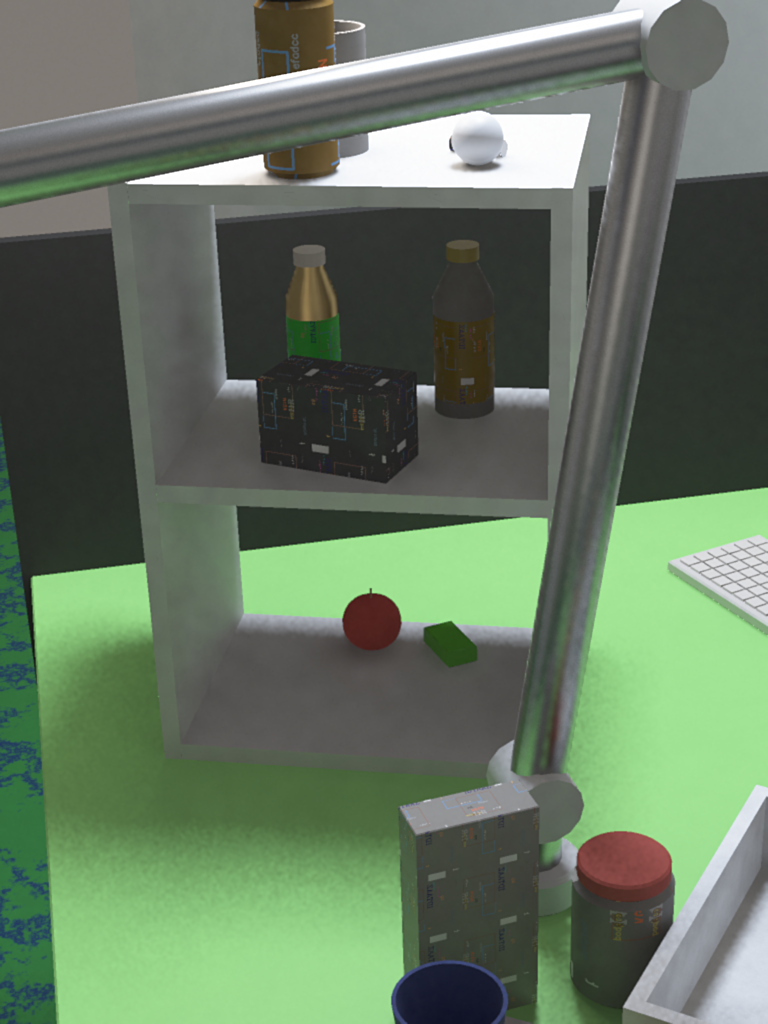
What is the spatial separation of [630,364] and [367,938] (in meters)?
0.51

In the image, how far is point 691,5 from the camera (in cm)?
111.8

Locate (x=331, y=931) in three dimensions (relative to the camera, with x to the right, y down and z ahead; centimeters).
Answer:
(-4.2, 33.9, 138.8)

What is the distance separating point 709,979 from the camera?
1.32 meters

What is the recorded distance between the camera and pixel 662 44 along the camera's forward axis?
3.687ft

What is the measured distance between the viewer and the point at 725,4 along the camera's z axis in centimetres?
385.6

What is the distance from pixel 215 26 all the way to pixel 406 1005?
15.151ft

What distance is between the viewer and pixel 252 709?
166.7cm

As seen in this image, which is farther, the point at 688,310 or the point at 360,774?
the point at 688,310

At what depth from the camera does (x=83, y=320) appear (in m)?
1.86

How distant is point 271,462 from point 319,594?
1.331 ft

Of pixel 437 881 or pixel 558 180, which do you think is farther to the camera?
pixel 558 180

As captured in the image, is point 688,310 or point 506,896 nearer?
point 506,896

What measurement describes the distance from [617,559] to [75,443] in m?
0.63

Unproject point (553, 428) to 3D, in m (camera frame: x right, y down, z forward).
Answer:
(0.140, -0.069, 1.418)

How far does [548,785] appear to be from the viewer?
1.35 meters

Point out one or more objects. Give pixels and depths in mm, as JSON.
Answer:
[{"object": "bottle", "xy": [463, 336], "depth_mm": 1581}, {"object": "block", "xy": [450, 644], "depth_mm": 1732}]

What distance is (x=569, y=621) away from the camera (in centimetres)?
130.1
